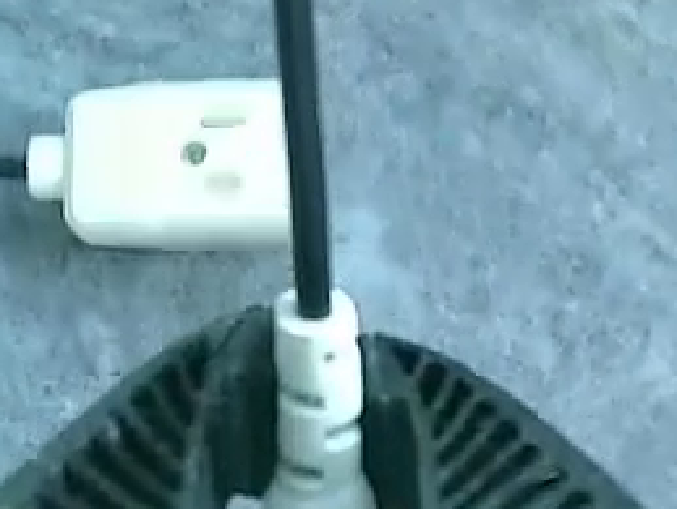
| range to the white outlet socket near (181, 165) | 9 in |
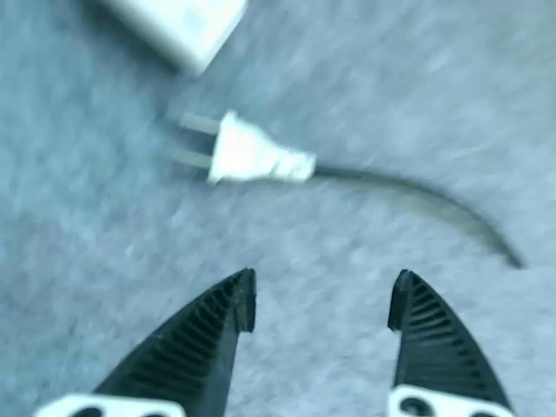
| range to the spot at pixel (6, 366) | 6 in |
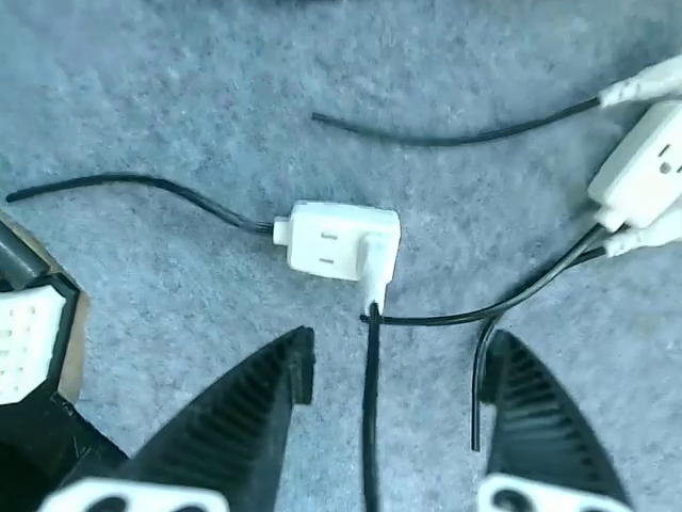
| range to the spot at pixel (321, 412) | 10 in |
